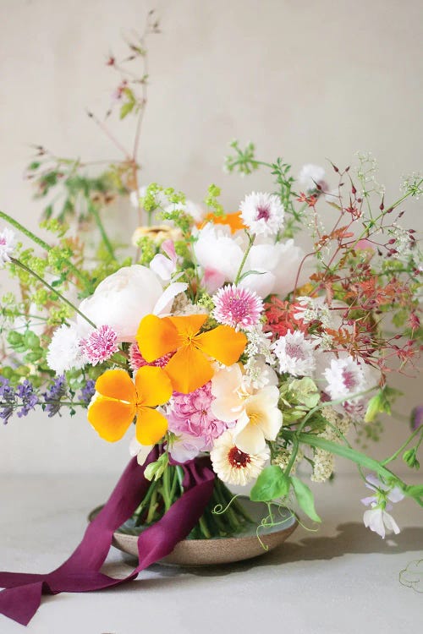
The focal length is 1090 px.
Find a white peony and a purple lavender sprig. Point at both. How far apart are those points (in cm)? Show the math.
White peony: pixel (258, 259), depth ≈ 72.0 cm
Purple lavender sprig: pixel (55, 396), depth ≈ 75.4 cm
Offset across the image ≈ 16.7 cm
Depth offset = 75.4 - 72.0 = 3.4 cm
Distance = sqrt(offset across the image^2 + depth offset^2) = sqrt(16.7^2 + 3.4^2) = 17.0 cm
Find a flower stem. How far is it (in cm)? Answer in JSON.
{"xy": [51, 289], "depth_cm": 69.7}
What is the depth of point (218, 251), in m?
0.721
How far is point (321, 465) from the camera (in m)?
0.718
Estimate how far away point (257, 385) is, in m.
0.699
